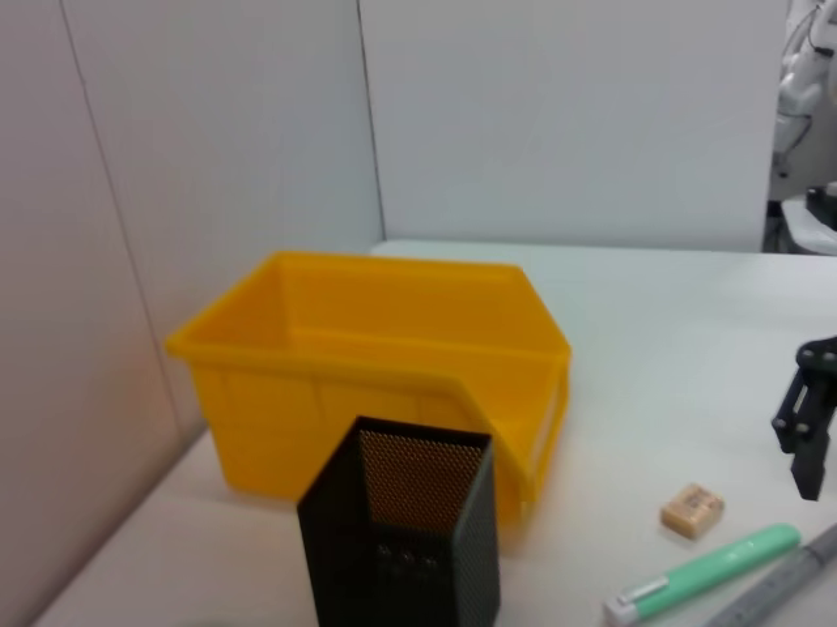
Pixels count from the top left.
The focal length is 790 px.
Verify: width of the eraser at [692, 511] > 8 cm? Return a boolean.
false
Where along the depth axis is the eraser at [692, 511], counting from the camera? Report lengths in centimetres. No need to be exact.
46 cm
